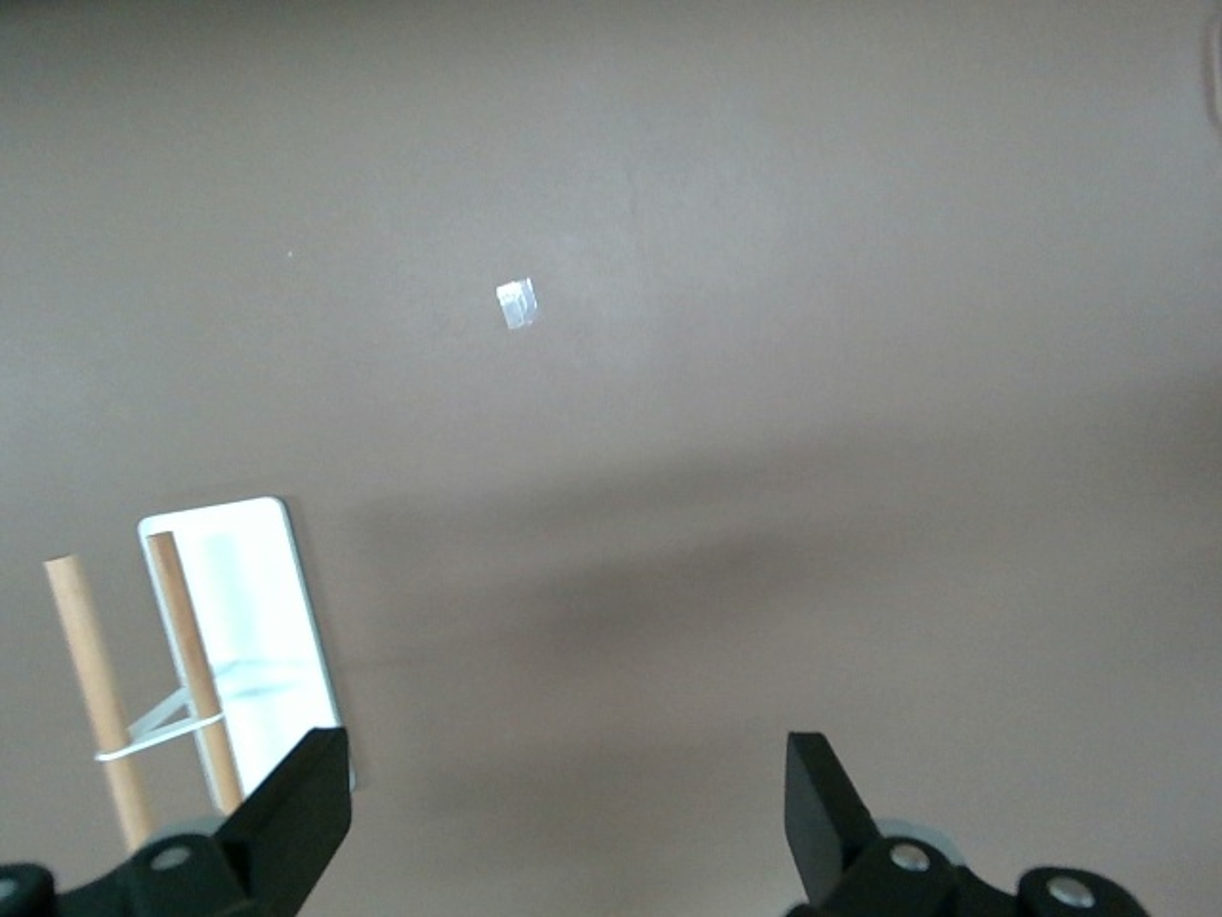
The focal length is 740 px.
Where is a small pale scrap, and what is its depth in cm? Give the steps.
Pixel: (520, 306)
Opposite edges: (511, 282), (526, 325)
Apparent size = √((526 - 511)² + (325 - 282)²) = 46 px
True size ≈ 3.1 cm
Distance from the camera = focal length × true size / apparent size = 740 × 3.1 / 46 = 49.9 cm
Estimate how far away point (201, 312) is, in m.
0.515
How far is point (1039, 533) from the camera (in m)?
0.535
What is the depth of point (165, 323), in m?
0.517
